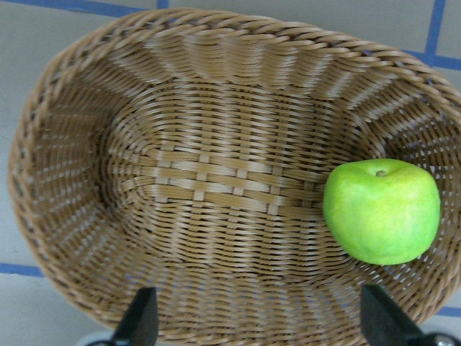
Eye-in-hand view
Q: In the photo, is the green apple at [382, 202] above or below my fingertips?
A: above
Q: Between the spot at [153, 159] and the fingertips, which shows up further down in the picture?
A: the fingertips
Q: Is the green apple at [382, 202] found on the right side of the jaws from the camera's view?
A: yes
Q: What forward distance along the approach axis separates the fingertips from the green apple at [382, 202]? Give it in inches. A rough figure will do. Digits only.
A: 3
